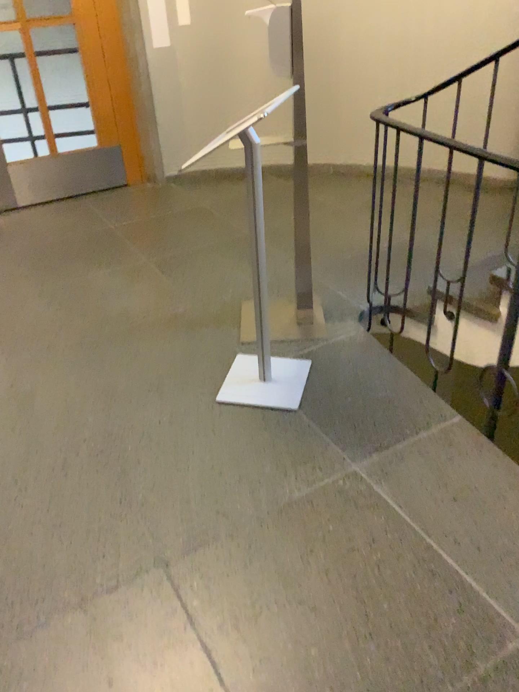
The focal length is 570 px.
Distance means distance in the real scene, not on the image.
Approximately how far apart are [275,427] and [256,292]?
0.50m

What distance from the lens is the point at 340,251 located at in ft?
11.1

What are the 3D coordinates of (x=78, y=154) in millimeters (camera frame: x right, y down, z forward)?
(-1368, -1402, 4371)

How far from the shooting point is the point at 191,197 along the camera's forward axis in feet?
14.4

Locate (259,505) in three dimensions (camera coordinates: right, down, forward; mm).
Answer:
(4, 522, 1798)

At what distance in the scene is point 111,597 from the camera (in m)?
1.55

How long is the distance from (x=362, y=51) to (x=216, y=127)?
1205 millimetres

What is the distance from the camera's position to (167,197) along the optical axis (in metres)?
4.46

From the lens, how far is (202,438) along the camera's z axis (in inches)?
82.0

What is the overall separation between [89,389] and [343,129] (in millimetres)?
3094

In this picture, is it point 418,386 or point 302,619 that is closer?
point 302,619

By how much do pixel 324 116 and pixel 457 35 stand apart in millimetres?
1085

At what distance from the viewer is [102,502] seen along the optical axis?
185 centimetres

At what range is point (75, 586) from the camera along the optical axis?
159 centimetres

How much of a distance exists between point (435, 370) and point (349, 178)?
9.24 ft

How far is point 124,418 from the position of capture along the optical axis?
2.20 meters

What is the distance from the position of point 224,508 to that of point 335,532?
0.35m

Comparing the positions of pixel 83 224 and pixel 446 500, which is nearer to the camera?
pixel 446 500

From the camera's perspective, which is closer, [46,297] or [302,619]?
[302,619]

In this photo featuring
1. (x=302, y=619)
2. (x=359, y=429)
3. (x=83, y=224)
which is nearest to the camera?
(x=302, y=619)

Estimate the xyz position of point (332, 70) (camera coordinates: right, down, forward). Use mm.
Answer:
(546, -1976, 4234)

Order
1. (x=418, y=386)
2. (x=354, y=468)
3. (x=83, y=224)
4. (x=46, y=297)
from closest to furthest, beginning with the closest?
1. (x=354, y=468)
2. (x=418, y=386)
3. (x=46, y=297)
4. (x=83, y=224)

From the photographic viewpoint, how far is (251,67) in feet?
14.0
